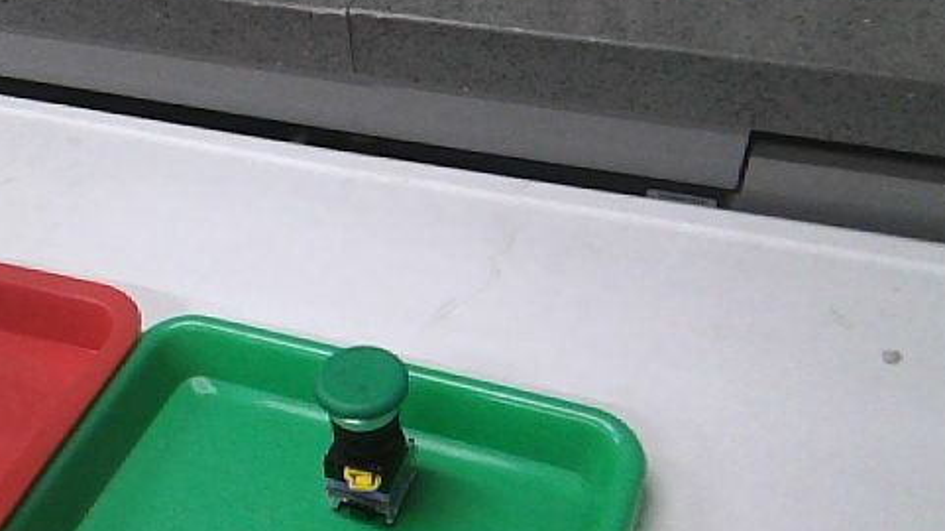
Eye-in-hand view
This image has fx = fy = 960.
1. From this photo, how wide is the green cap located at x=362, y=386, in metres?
around 0.036m
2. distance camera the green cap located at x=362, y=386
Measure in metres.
around 0.378m
